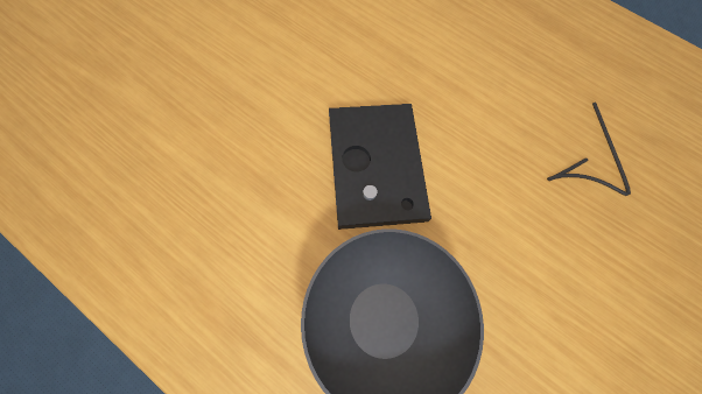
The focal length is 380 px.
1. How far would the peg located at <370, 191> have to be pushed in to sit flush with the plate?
approx. 0.7 centimetres
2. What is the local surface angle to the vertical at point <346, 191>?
approx. 90°
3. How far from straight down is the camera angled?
approx. 18°
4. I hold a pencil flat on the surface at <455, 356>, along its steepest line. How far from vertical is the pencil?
approx. 29°
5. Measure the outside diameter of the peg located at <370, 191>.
approx. 1.6 centimetres
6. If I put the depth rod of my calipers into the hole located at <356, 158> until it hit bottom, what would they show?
approx. 1.0 centimetres
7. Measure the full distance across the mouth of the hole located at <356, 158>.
approx. 3.5 centimetres
